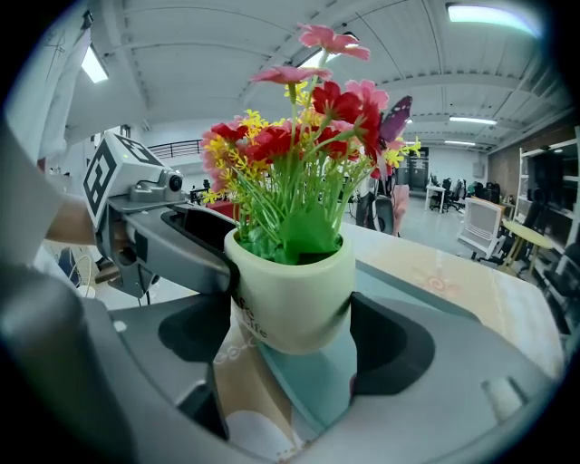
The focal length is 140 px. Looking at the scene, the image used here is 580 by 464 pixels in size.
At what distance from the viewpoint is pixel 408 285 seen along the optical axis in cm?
18.6

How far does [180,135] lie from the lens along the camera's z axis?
4.97 m

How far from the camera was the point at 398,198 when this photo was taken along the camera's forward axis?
1.70 metres

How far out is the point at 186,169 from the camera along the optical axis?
20.304 ft

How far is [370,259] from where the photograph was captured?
29.4 centimetres

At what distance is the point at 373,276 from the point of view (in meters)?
0.23

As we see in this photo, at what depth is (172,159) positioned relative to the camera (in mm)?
5465

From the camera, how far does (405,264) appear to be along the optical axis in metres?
0.26

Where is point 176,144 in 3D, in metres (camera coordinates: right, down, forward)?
(-5.955, -4.212, 5.182)

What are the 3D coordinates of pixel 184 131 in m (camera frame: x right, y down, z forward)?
(-5.377, -4.728, 4.991)

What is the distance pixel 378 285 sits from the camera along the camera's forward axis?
8.32 inches

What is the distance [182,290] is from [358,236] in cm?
49.1

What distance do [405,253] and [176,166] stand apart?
356.49 inches

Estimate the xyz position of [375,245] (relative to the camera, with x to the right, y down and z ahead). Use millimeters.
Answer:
(240, 54, 356)
